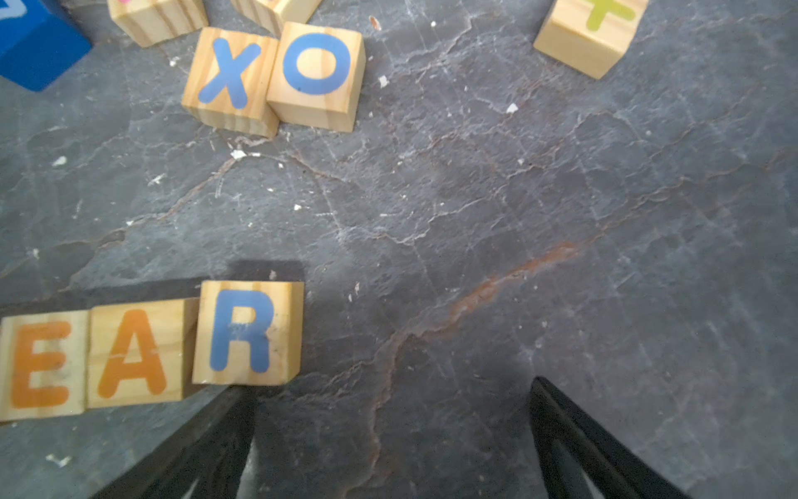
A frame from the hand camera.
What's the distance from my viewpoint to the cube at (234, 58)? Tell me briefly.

It's roughly 100 millimeters from the lens.

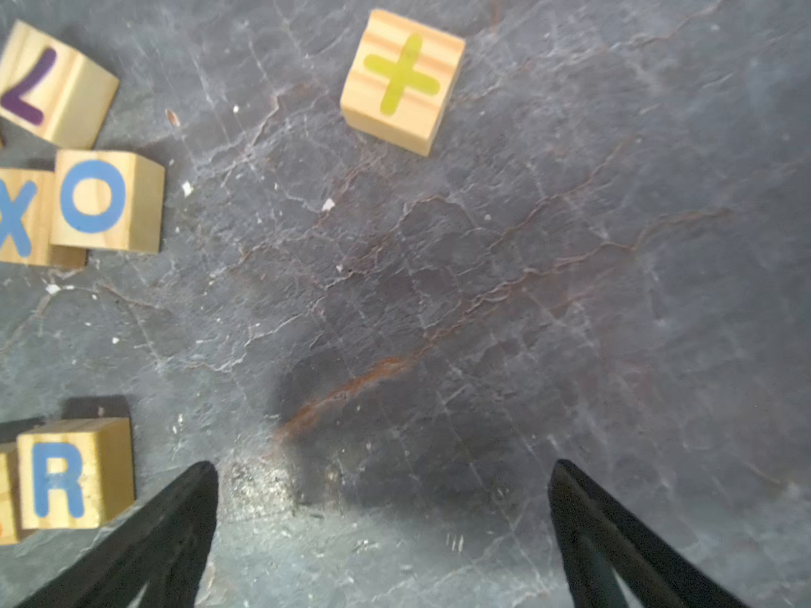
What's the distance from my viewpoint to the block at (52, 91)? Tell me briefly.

It's roughly 115 millimeters from the lens.

